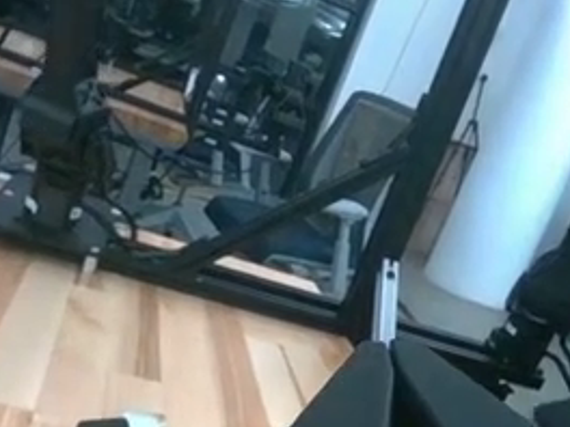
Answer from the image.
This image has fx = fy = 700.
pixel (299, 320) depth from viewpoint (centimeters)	80.6
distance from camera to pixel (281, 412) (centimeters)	58.9
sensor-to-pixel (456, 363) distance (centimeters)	85.3
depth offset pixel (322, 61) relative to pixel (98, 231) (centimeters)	288.0
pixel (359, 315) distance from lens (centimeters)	80.5
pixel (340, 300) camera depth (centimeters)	85.4
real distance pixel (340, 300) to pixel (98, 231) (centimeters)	29.5
